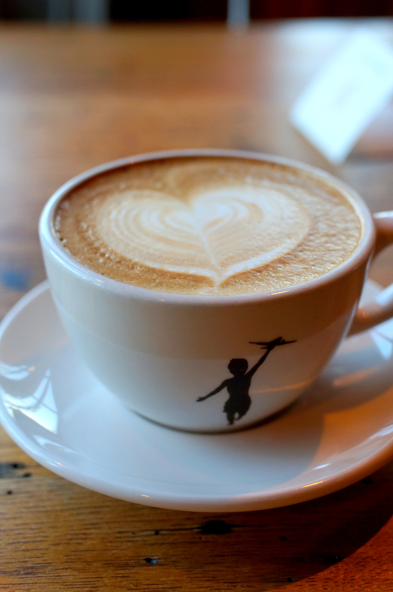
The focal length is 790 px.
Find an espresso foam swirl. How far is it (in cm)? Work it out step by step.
Pixel: (208, 225)
Endpoints: (55, 223), (360, 228)
Apparent size = √((360 - 55)² + (228 - 223)²) = 305 px
Physical size ≈ 9.3 cm
Depth = focal length · physical size / apparent size = 790 · 9.3 / 305 = 24.1 cm
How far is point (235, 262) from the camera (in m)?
0.222
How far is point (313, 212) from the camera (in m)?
0.248
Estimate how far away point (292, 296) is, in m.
0.198
